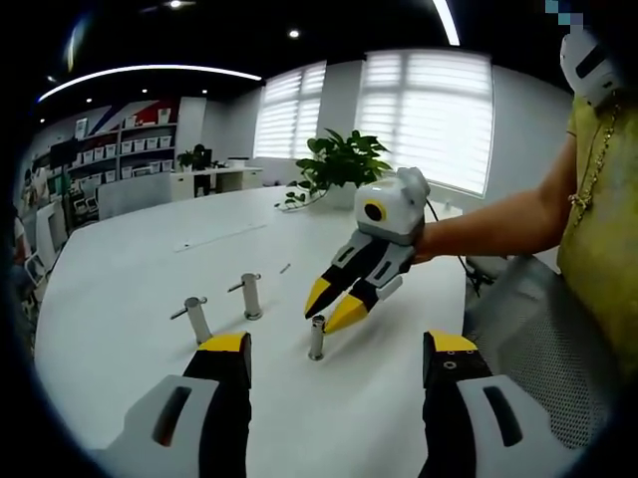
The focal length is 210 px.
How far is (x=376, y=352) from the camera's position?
238mm

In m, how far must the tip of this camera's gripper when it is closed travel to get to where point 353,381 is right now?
0.124

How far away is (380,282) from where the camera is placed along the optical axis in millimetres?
212

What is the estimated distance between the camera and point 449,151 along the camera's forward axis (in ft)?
6.261

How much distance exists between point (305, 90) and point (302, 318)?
372.0 cm

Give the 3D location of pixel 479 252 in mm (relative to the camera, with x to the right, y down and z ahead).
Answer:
(207, 14, 248)

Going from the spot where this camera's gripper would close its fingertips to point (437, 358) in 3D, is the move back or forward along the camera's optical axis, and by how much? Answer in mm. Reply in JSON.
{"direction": "back", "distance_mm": 40}

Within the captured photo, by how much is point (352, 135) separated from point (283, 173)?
288.6 cm

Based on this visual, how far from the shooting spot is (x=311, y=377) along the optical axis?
0.194 metres

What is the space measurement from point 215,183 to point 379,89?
322.0 centimetres

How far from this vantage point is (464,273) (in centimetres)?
46.7

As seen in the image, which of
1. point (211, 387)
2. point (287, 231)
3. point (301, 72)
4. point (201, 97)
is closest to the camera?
point (211, 387)

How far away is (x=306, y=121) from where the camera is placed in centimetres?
298.1

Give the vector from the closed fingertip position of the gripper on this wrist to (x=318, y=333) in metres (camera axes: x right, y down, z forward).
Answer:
(-0.020, 0.035, 0.088)

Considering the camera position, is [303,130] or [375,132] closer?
[375,132]

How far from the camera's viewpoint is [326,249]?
514mm

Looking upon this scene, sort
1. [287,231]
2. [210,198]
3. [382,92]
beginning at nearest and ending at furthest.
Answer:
[287,231] → [210,198] → [382,92]

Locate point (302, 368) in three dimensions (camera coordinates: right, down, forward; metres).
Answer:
(-0.036, 0.142, 0.204)

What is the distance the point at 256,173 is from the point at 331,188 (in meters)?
2.696

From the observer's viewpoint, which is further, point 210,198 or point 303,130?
point 303,130

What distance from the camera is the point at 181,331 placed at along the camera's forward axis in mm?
210

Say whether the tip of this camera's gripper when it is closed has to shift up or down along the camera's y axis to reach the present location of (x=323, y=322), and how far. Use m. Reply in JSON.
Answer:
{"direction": "down", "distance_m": 0.021}

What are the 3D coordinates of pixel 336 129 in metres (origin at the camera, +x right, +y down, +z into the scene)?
(0.028, -1.573, 2.639)

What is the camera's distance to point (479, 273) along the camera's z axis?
116.5cm

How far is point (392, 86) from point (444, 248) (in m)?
2.708

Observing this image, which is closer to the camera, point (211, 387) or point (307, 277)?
point (211, 387)

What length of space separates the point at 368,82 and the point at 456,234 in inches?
113.89
